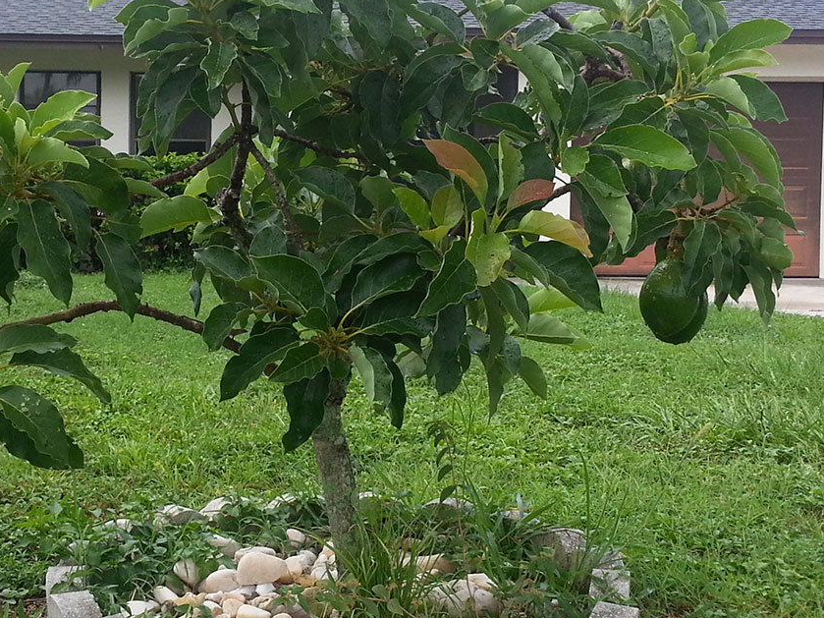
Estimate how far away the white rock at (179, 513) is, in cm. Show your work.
Endpoints: (157, 512), (203, 518)
True size ≈ 14.3 cm
Apparent size = √((203 − 157)² + (518 − 512)²) = 46 px
Focal length ≈ 1030 px
Depth = focal length × true size ÷ apparent size = 1030 × 14.3 ÷ 46 = 320.2 cm
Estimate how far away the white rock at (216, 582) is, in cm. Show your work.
Endpoints: (198, 589), (237, 582)
True size ≈ 10.5 cm
Apparent size = √((237 − 198)² + (589 − 582)²) = 40 px
Depth = focal length × true size ÷ apparent size = 1030 × 10.5 ÷ 40 = 270.4 cm
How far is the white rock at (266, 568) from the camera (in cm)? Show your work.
Endpoints: (236, 573), (288, 568)
True size ≈ 13.9 cm
Apparent size = √((288 − 236)² + (573 − 568)²) = 52 px
Depth = focal length × true size ÷ apparent size = 1030 × 13.9 ÷ 52 = 275.3 cm
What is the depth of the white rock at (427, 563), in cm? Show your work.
Endpoints: (402, 563), (453, 565)
True size ≈ 13.6 cm
Apparent size = √((453 − 402)² + (565 − 563)²) = 51 px
Depth = focal length × true size ÷ apparent size = 1030 × 13.6 ÷ 51 = 274.7 cm
